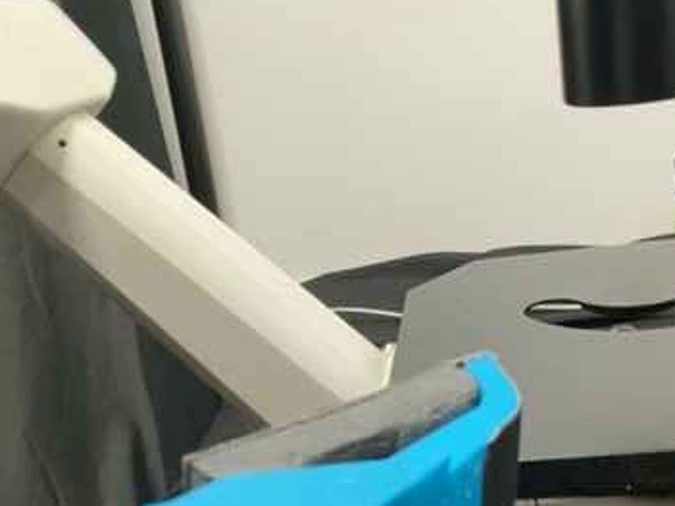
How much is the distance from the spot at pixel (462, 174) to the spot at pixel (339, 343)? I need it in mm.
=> Roughly 825 mm.
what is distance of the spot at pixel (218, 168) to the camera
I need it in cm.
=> Roughly 116.5 cm.
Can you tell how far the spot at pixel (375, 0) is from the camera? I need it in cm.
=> Roughly 105.8 cm.
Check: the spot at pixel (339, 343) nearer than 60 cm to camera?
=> Yes.
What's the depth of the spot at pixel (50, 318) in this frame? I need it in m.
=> Roughly 0.999 m.
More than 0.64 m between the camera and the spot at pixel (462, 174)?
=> Yes.
